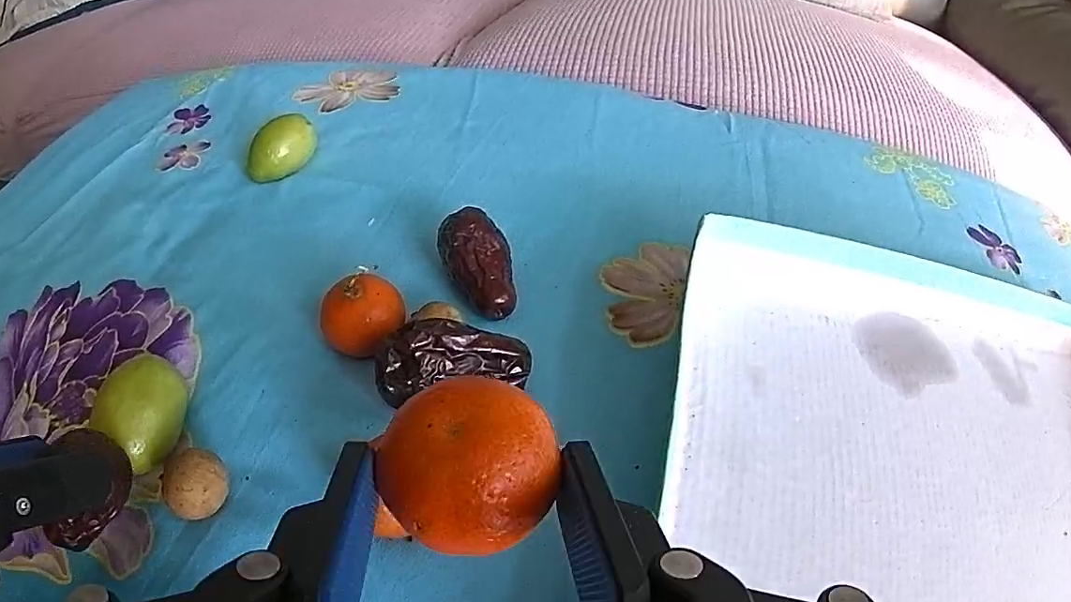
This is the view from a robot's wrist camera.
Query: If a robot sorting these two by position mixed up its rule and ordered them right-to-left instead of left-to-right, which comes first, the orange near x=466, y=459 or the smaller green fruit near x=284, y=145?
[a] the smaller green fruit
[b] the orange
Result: [b] the orange
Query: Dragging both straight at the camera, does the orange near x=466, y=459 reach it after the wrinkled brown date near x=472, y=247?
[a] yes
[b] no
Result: [b] no
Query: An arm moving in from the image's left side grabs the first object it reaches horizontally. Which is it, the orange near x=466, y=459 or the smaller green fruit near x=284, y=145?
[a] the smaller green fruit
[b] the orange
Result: [a] the smaller green fruit
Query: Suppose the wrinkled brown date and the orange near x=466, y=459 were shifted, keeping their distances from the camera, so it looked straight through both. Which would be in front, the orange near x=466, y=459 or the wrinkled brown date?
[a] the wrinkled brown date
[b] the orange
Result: [b] the orange
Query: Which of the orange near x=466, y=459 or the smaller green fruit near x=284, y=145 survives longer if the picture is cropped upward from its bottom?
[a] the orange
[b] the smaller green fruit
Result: [b] the smaller green fruit
